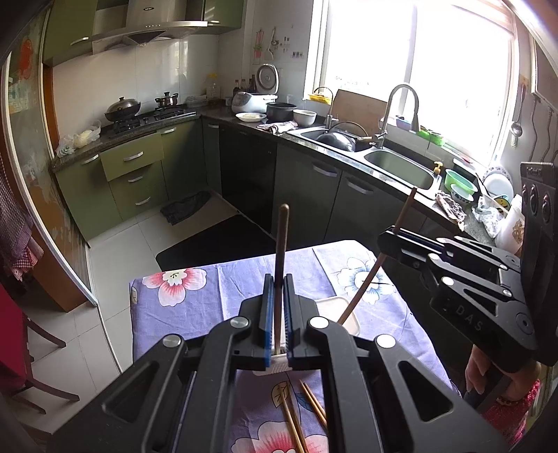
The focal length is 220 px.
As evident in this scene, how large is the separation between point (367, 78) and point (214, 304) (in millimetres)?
1568

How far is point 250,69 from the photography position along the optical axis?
1.579 m

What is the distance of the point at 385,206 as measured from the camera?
30.70 inches

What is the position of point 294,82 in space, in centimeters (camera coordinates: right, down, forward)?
(13.4, -114.1, 138.4)

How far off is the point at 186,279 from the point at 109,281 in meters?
1.223

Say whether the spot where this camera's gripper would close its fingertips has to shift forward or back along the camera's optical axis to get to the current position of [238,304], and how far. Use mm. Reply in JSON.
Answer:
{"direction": "forward", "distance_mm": 287}

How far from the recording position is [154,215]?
5.561ft

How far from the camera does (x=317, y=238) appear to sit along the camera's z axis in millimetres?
1172

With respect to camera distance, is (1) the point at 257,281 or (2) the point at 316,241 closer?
(1) the point at 257,281

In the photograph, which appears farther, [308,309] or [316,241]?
[316,241]

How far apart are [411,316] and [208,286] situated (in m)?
0.473

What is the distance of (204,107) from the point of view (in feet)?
5.592

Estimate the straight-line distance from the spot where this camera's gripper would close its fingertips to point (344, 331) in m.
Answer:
0.064

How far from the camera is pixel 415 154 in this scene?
3.347ft

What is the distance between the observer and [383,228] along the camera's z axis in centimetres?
83.1

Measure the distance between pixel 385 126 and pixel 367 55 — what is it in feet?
2.028

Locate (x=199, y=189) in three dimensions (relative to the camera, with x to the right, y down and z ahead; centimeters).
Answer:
(-73.1, -37.5, 190.9)

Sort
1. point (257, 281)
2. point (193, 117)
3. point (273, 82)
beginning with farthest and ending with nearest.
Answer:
point (193, 117) > point (273, 82) > point (257, 281)

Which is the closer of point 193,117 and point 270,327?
point 270,327

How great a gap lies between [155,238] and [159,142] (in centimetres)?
73.4

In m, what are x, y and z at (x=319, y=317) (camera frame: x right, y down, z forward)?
(0.017, 0.036, 0.081)

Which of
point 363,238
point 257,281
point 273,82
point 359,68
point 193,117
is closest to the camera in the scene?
point 257,281

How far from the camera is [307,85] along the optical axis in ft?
4.455

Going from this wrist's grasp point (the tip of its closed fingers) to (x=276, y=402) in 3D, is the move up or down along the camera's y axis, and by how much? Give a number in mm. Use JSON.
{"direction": "down", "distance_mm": 256}

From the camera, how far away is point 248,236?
156.9 centimetres

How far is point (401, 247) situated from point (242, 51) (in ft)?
7.030

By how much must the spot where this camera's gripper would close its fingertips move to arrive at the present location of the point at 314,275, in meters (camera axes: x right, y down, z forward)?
(0.088, 0.075, 0.358)
